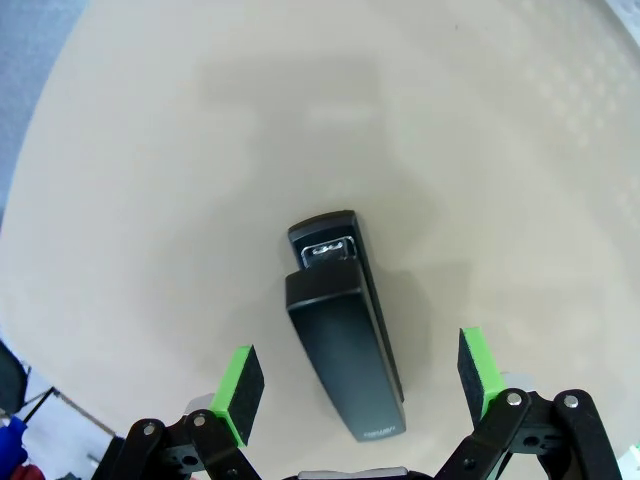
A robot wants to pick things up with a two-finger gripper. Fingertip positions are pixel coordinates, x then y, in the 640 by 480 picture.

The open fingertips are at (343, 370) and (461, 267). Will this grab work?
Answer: No

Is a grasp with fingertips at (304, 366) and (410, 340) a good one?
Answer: Yes

